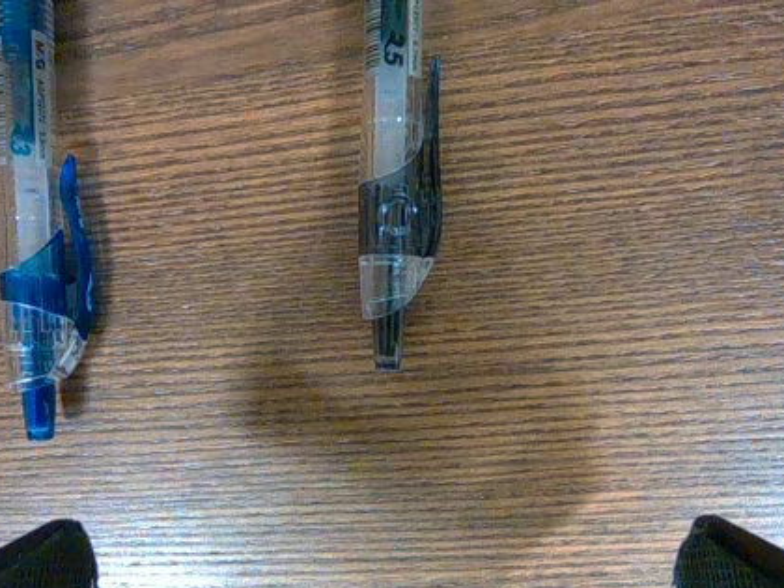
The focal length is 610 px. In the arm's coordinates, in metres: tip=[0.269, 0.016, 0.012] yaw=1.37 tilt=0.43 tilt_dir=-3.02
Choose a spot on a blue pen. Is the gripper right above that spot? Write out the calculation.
Blue pen: pixel (47, 299)
Where the gripper would land: (409, 506)
Gap right in the image ≈ -0.069 m
Gap up in the image ≈ 0.040 m
Image right, in the arm's axes = (cos(yaw), sin(yaw)) = (cos(1.37), sin(1.37)) = (0.199, 0.980)
Image up, in the arm's axes = (-sin(yaw), cos(yaw)) = (-0.980, 0.199)
Move = gap right × image right + gap up × image up = -0.069 × (0.199, 0.980) + 0.040 × (-0.980, 0.199) = (-0.053, -0.060) m
Goal = tip + move = (0.269, 0.016) + (-0.053, -0.060) = (0.216, -0.044) m
Distance to move = √((-0.053)² + (-0.060)²) = 0.080 m
Lined up (within 0.02 m)? 0.080 ≥ 0.02, so no
